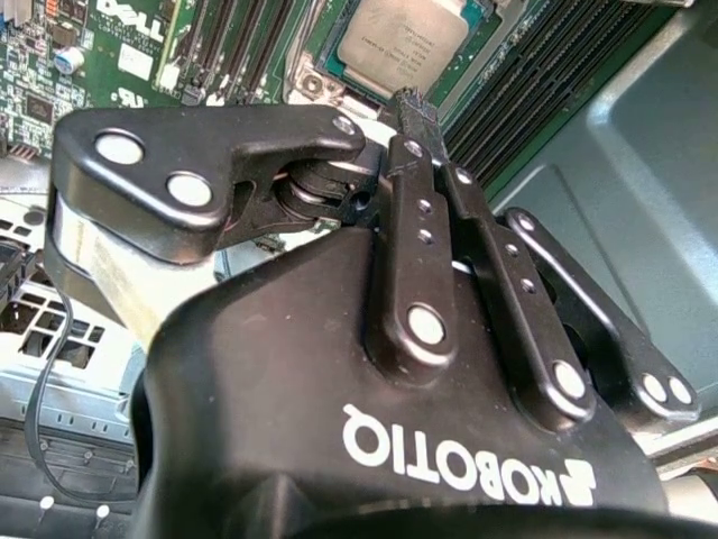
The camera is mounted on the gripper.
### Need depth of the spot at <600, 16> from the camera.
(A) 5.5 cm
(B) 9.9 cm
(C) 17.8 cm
(C) 17.8 cm

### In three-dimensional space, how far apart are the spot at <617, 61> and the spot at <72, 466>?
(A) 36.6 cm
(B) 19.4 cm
(A) 36.6 cm

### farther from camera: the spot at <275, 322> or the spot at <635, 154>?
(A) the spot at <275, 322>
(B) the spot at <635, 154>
(B) the spot at <635, 154>

